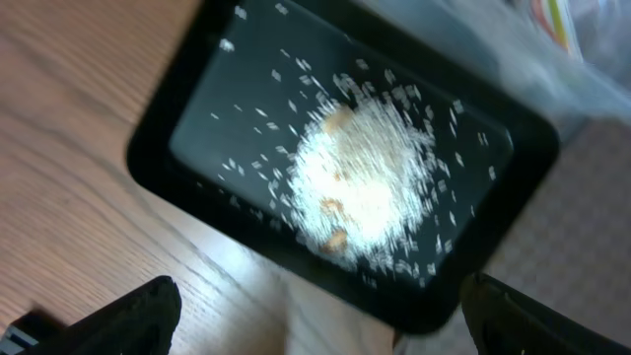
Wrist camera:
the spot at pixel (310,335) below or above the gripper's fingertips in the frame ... below
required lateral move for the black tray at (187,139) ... left
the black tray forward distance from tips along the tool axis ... 18cm
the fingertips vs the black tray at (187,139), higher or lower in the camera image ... lower
